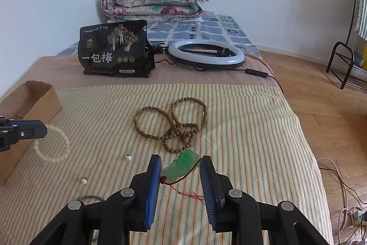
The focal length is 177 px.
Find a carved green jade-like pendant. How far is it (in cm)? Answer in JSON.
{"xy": [181, 165], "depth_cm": 12.2}
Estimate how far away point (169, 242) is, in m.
0.170
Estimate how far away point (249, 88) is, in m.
0.404
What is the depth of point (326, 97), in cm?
95.4
